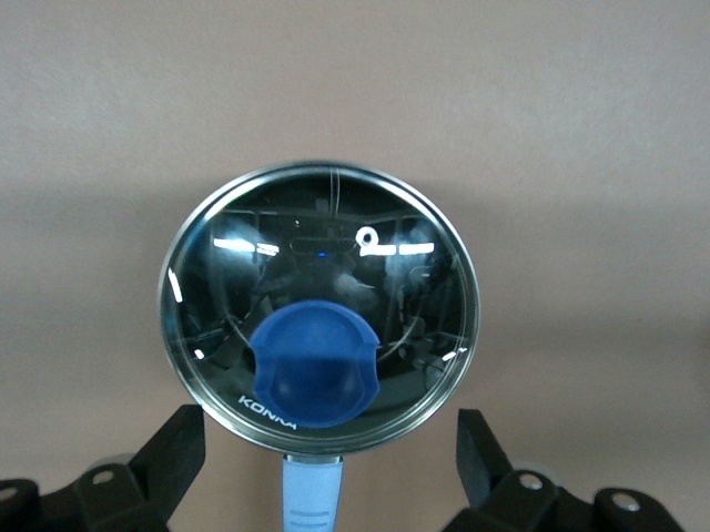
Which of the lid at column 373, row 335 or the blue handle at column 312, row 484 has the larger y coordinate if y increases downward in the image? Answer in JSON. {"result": "the blue handle"}
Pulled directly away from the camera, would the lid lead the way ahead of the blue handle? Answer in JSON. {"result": "no"}
